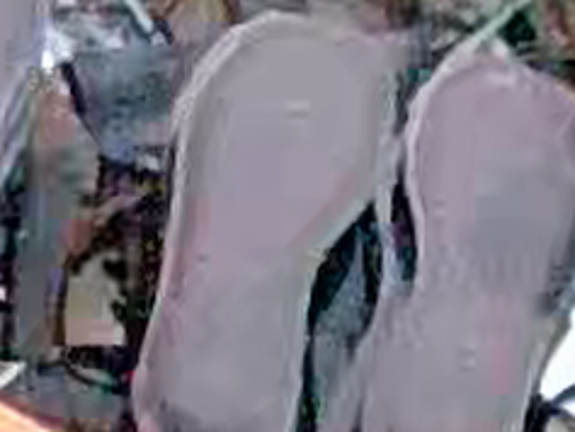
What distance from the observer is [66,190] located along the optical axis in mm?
846

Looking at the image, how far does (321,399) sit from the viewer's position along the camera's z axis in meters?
0.809

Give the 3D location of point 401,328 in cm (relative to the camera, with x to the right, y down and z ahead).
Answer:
(4.9, 4.9, 81.8)

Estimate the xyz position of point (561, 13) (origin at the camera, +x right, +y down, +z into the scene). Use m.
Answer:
(0.133, -0.099, 0.943)

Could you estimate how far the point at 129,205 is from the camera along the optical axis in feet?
2.780

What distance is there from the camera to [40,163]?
0.846 m

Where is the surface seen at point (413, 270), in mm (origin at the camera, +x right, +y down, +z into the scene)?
(55, 24, 837)

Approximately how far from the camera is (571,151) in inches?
34.95

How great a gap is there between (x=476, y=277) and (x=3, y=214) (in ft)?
0.696

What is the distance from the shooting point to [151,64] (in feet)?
2.944

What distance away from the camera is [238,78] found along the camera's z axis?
0.869 metres

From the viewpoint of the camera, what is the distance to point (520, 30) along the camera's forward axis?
0.935 meters

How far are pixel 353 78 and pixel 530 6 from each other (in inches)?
4.72

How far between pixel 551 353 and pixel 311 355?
0.102 m

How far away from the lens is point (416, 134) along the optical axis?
2.873 ft
